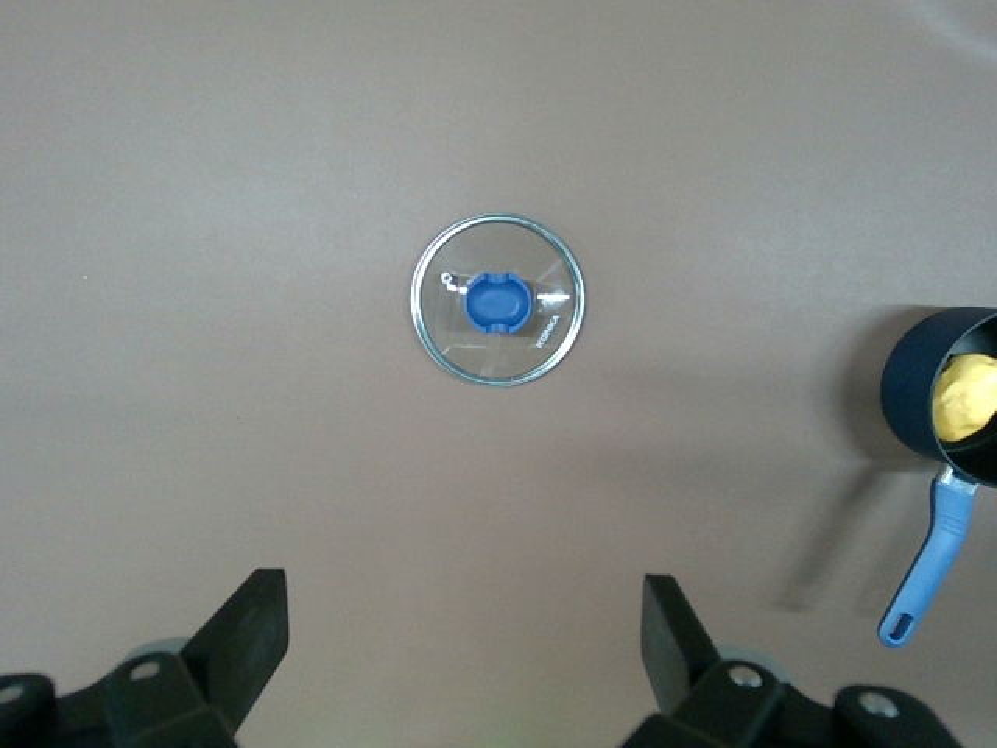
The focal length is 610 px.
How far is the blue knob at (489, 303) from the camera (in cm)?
56.4
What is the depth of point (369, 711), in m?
0.677
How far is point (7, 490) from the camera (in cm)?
63.7
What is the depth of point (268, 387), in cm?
62.3
